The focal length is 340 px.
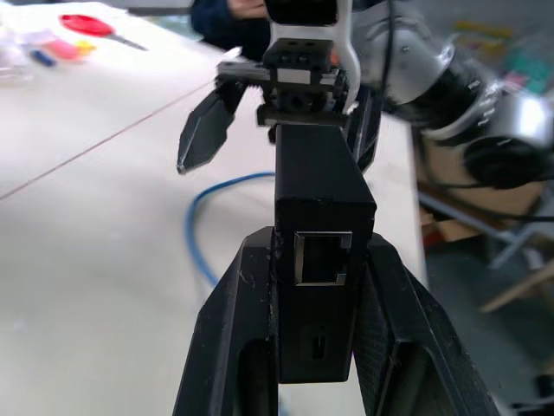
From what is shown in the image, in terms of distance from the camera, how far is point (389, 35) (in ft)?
0.727

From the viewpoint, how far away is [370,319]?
70mm

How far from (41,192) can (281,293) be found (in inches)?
11.43

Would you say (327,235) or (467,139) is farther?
(467,139)

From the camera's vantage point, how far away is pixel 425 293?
6.9cm

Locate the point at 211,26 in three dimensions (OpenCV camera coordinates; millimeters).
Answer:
(-154, -444, 812)

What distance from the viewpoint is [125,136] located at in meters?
0.377

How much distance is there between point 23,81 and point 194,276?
1.108 feet

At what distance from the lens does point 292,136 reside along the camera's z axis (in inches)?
3.89

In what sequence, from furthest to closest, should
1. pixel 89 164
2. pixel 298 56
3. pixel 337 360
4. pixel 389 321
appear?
pixel 89 164 → pixel 298 56 → pixel 337 360 → pixel 389 321

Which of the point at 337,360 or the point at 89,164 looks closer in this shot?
the point at 337,360

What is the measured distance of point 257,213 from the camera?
0.339 m

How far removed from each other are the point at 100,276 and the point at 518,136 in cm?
32.1

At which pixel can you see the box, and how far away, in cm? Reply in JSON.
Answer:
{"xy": [323, 260], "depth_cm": 7.3}

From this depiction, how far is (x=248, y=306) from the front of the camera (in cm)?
6.3

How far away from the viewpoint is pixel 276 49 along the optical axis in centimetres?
19.1

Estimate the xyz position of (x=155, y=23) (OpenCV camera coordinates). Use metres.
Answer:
(-0.259, -0.404, 0.727)

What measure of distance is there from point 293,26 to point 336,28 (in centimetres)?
2.4
